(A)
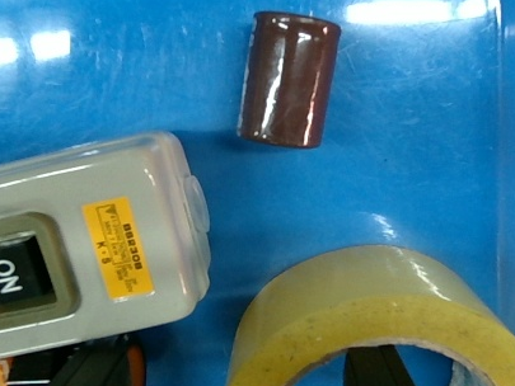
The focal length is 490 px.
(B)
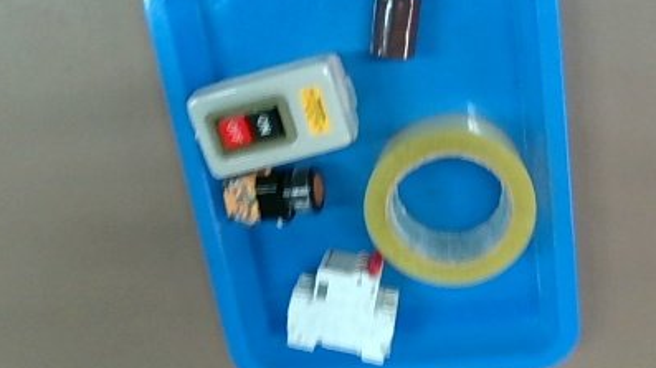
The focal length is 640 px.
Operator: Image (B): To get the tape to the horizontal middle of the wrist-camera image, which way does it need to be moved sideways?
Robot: left
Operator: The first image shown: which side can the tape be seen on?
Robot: right
